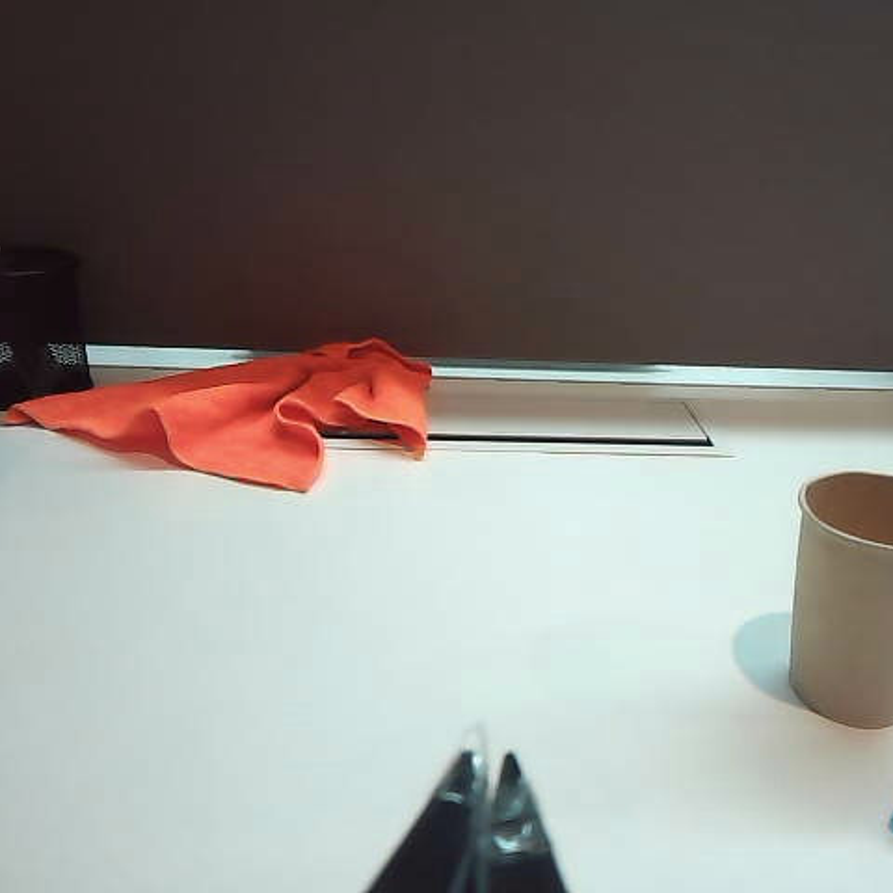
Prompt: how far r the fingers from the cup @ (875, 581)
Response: 10.6 in

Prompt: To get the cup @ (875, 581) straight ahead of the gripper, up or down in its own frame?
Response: down

